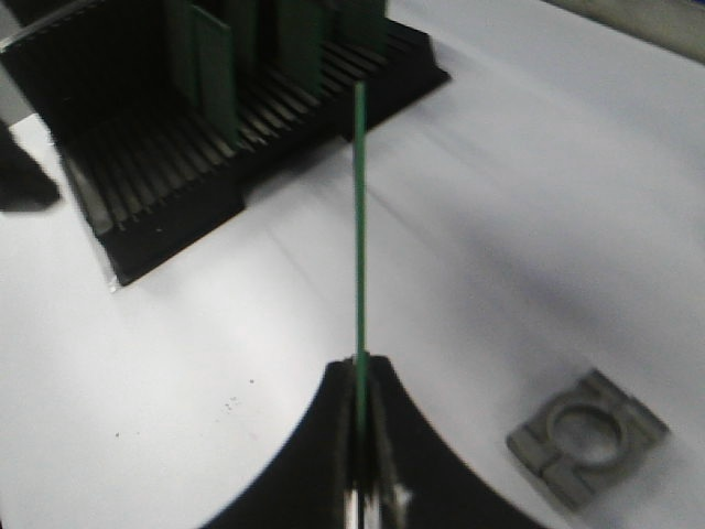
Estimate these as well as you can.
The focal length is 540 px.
**Tell me how far it is between point x=46, y=263 and point x=372, y=345.
A. 0.24 m B. 0.38 m C. 0.61 m D. 0.98 m**
A. 0.24 m

**dist point x=78, y=442 to point x=625, y=368?
A. 0.26 m B. 0.13 m**
A. 0.26 m

**Answer this for the image: point x=507, y=346 closer to the camera than point x=46, y=263?
A. No B. Yes**
B. Yes

**Give me the depth of point x=372, y=345.
A. 0.07 m B. 0.26 m C. 0.13 m D. 0.04 m**
B. 0.26 m

**What depth does the camera see point x=295, y=114 at?
A. 0.35 m B. 0.16 m C. 0.08 m**
A. 0.35 m

**Distance from camera: which is greater, point x=625, y=368 or point x=561, y=243?
A. point x=561, y=243 B. point x=625, y=368**
A. point x=561, y=243

**Estimate the distance from the camera to point x=78, y=442.
A. 0.27 m B. 0.14 m**
A. 0.27 m

**What is the direct line distance between point x=295, y=114 and point x=561, y=243?
A. 0.26 m B. 0.18 m**
B. 0.18 m

